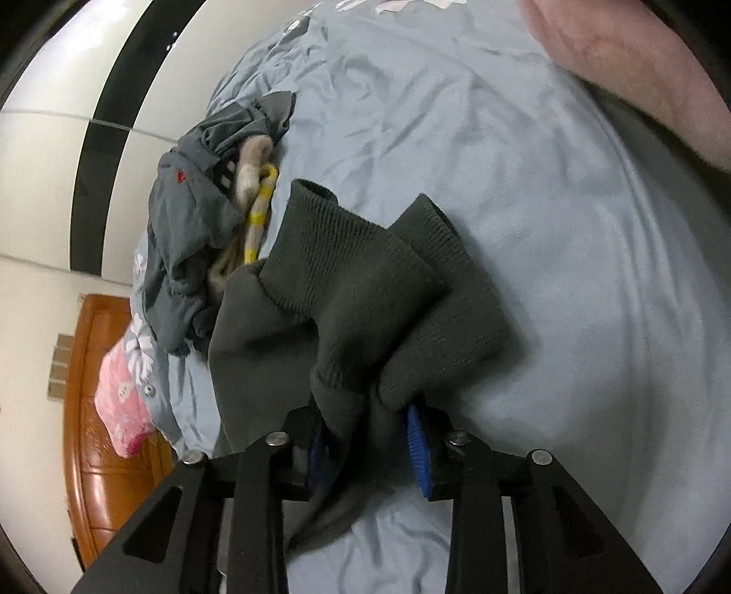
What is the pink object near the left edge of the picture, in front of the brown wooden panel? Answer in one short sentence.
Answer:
It looks like a pink patterned pillow or piece of cloth.
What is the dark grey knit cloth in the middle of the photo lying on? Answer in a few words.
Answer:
On a light blue-grey sheet.
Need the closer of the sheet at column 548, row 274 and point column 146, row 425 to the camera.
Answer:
The nearer to the camera, of the sheet at column 548, row 274 and point column 146, row 425, is the sheet at column 548, row 274.
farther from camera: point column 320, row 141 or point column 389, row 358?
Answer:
Comparing point column 320, row 141 with point column 389, row 358, the object at greater depth is point column 320, row 141.
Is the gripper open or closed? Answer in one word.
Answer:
Open
